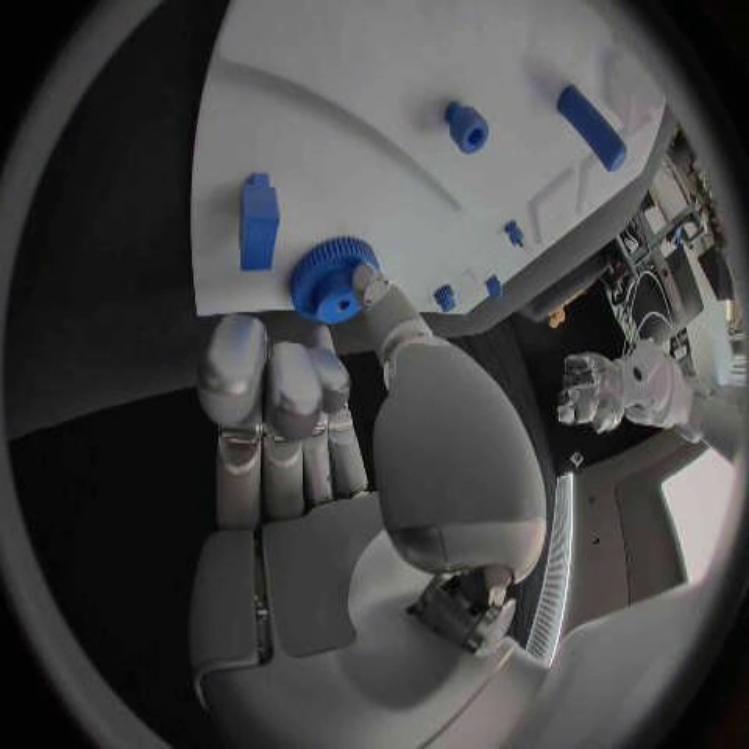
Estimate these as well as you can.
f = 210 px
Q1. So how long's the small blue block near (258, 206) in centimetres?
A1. 3.1

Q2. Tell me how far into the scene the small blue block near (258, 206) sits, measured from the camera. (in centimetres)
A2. 5.6

